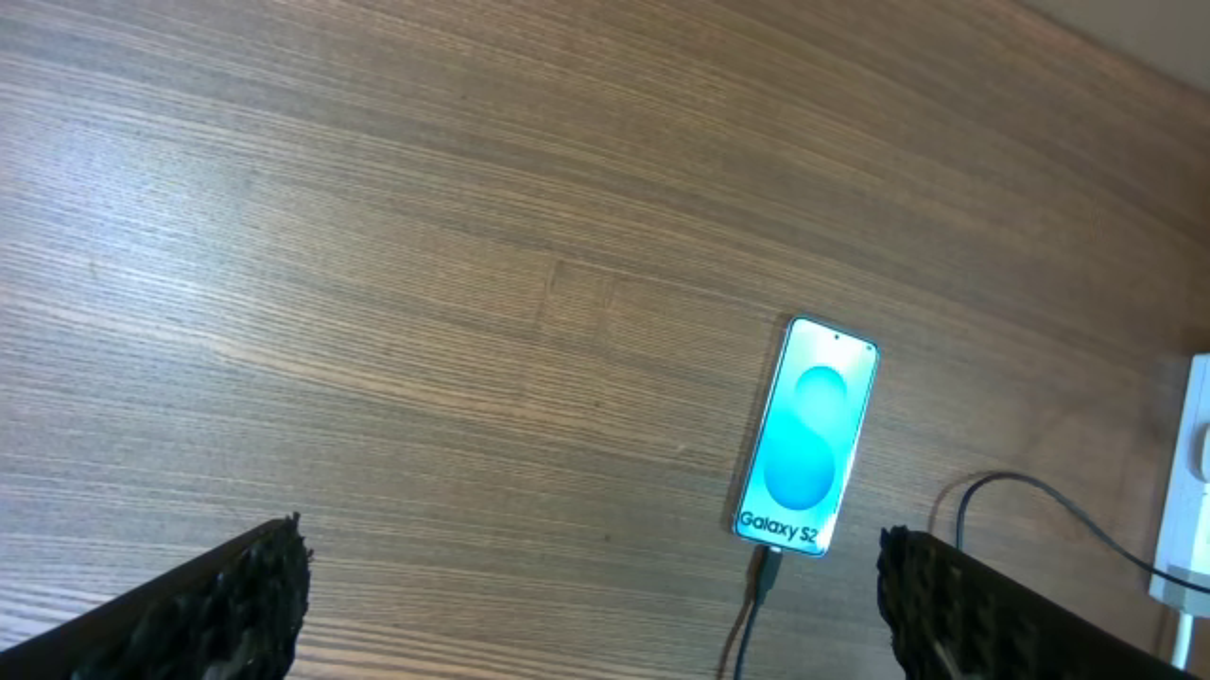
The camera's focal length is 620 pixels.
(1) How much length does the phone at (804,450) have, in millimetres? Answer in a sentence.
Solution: Taking its longest dimension, the phone at (804,450) measures about 146 mm.
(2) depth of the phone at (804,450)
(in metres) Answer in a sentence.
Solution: Measured from the camera, the phone at (804,450) is 0.394 m away.
